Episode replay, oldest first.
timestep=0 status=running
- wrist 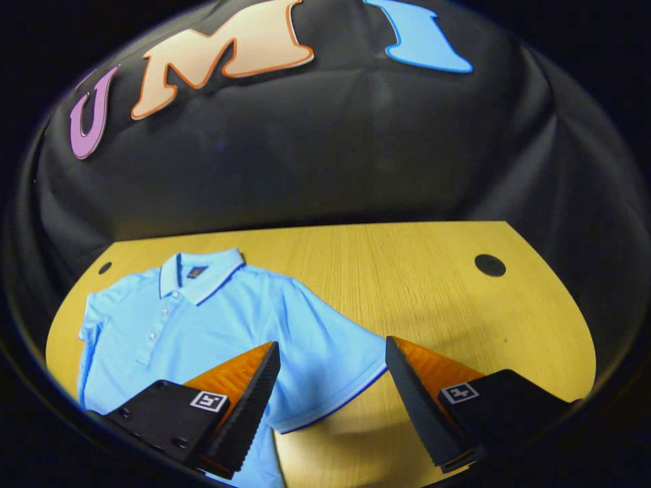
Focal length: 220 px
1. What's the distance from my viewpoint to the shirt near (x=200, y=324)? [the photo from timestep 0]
Approximately 220 millimetres.
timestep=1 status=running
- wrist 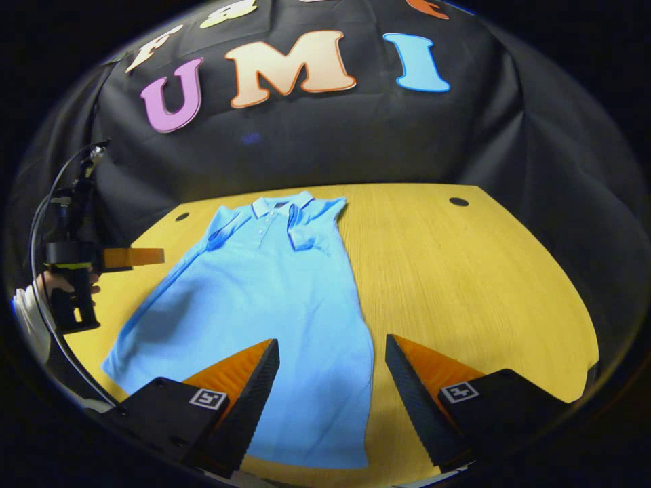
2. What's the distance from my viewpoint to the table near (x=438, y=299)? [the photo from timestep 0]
It's about 222 millimetres away.
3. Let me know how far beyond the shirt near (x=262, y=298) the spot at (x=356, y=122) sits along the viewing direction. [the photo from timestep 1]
Looks like 216 millimetres.
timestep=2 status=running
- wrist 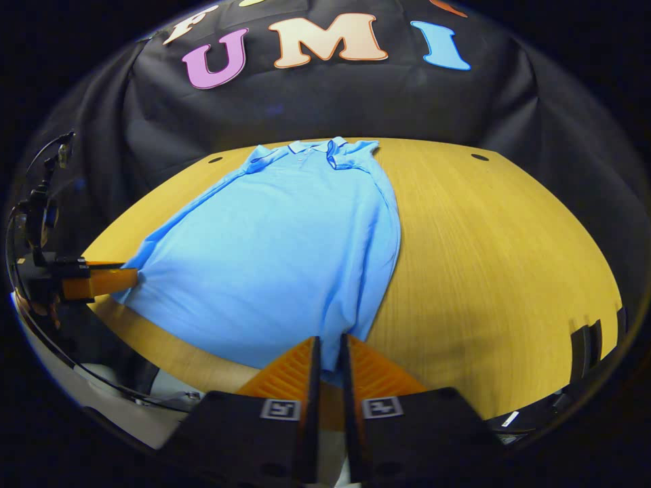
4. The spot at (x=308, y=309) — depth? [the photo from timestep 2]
It's roughly 170 millimetres from the lens.
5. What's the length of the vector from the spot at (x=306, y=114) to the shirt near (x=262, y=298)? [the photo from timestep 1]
I'd say 541 millimetres.
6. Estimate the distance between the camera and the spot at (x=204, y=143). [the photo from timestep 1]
Its depth is about 548 millimetres.
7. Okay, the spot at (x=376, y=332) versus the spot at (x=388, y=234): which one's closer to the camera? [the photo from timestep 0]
the spot at (x=376, y=332)
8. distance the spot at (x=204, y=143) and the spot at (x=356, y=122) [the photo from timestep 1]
approx 471 millimetres
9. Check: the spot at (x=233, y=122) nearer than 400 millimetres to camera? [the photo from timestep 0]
yep
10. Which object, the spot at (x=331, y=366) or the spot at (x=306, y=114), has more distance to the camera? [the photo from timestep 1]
It's the spot at (x=306, y=114).
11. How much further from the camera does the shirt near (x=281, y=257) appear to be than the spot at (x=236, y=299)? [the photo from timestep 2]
My estimate is 38 millimetres.
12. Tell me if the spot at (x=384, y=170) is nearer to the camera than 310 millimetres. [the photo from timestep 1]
nope
